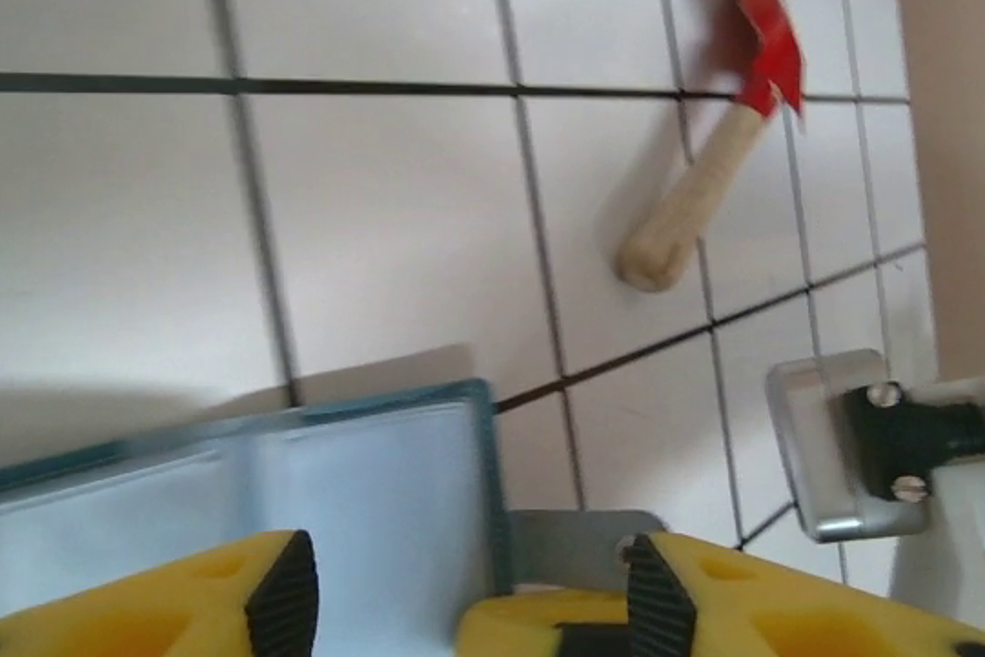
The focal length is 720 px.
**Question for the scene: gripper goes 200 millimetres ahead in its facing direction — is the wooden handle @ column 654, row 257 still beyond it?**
No

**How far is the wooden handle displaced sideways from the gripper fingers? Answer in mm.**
Close to 66 millimetres to the right.

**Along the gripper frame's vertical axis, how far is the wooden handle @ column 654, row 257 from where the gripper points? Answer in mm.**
Move the gripper 27 millimetres down.

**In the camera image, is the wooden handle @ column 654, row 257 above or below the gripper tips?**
The wooden handle @ column 654, row 257 appears above the gripper tips in the camera image.

